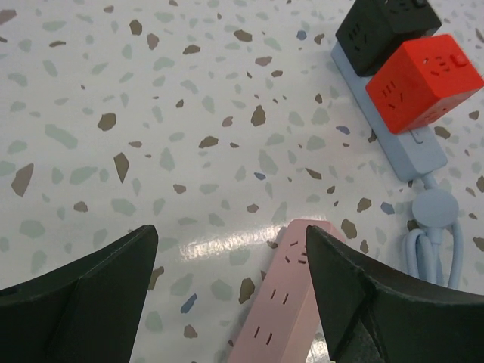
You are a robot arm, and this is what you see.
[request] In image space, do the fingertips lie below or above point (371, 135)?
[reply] Below.
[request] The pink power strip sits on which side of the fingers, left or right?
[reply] Right.
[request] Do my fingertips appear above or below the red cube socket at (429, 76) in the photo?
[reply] Below.
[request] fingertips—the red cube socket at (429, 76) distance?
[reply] 8.3 inches.
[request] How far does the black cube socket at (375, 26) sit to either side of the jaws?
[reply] 4.9 inches right.
